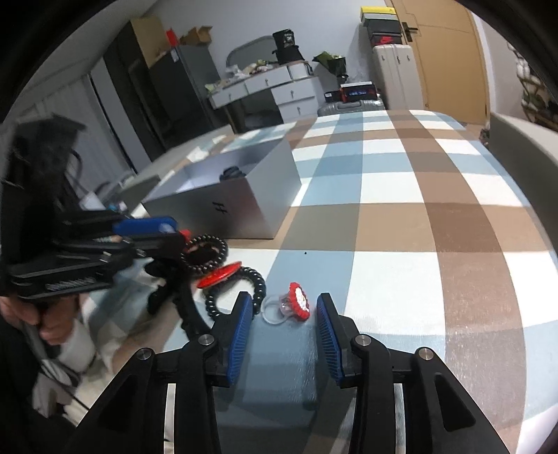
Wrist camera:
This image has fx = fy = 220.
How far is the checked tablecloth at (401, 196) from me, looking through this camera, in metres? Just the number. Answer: 0.18
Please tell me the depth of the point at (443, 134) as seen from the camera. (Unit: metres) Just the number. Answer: 0.26
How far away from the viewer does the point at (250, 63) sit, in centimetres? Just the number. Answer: 156
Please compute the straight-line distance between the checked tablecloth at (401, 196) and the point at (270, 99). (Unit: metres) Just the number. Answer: 2.16
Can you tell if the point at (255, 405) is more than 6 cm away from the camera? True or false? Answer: true
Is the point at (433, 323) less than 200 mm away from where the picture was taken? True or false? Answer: true
